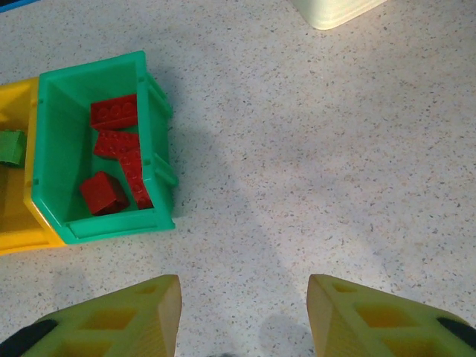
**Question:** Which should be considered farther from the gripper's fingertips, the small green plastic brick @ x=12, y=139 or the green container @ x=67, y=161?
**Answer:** small green plastic brick

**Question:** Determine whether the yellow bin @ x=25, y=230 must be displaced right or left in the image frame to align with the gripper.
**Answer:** right

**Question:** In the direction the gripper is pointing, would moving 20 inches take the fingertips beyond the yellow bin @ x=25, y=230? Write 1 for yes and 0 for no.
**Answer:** 1

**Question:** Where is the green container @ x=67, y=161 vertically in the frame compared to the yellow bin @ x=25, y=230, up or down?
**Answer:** up

